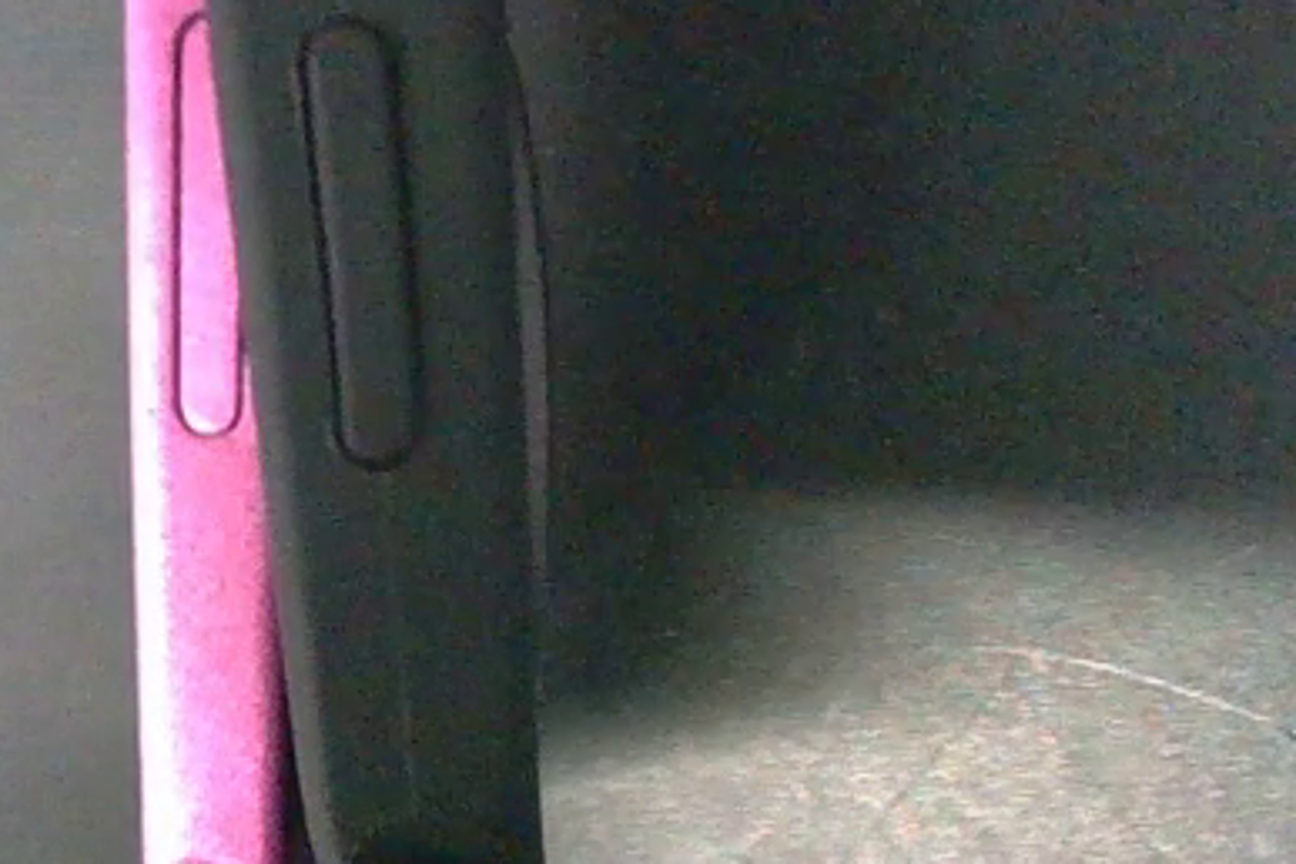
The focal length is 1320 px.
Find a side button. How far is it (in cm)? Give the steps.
Pixel: (349, 78)
Edges: (343, 24), (387, 467)
Span in the image = √((387 − 343)² + (467 − 24)²) = 445 px
Physical span ≈ 1.8 cm
Depth = focal length × physical span ÷ span in the image = 1320 × 1.8 ÷ 445 = 5.3 cm
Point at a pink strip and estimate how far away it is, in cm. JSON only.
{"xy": [205, 654], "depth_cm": 6.8}
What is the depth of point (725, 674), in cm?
14.1
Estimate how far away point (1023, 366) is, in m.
0.118
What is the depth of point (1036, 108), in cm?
11.1
